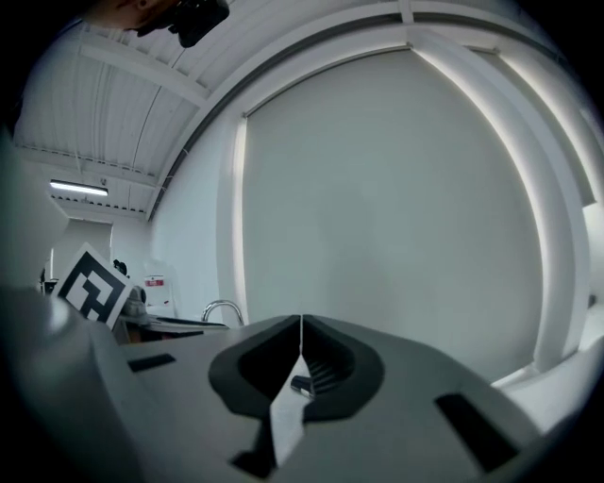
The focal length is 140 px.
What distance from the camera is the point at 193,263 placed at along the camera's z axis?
31.75 inches

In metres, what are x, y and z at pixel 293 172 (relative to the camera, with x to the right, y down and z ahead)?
(-0.050, -0.356, 0.671)

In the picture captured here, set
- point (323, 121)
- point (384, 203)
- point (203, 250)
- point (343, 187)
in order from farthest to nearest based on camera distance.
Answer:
point (203, 250)
point (323, 121)
point (343, 187)
point (384, 203)

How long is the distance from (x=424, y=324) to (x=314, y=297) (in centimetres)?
42.9

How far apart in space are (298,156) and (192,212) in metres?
0.84

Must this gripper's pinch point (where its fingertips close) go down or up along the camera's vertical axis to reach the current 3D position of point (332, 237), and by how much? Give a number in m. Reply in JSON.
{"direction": "up", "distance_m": 0.076}

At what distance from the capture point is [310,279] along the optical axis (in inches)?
22.90

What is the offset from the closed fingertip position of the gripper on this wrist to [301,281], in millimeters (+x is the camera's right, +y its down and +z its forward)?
(-3, 113, 494)

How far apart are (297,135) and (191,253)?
40.16 inches

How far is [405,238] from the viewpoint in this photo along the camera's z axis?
1.431 feet

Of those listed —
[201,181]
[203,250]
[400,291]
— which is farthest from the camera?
[201,181]

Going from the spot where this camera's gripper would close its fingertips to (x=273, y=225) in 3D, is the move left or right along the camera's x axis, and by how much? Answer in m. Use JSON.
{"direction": "left", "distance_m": 0.146}

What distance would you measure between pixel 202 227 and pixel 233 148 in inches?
23.77

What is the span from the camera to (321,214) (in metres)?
0.58

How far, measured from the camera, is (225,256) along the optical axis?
710 mm

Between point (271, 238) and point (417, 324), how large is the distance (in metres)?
0.71

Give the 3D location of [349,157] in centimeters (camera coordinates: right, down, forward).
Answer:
(19.7, -37.2, 54.7)

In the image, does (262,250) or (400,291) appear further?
(262,250)

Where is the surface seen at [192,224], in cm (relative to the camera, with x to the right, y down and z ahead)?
(-78.7, -13.5, 86.0)

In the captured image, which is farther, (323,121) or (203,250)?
(203,250)

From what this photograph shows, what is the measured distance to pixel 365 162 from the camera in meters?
0.52

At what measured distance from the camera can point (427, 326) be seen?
0.36 meters

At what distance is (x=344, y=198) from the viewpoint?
0.55m

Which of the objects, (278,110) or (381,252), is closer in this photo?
(381,252)

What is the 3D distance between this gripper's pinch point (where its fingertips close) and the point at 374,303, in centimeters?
47.1

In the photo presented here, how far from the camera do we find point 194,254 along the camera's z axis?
805mm

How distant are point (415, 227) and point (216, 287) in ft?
3.02
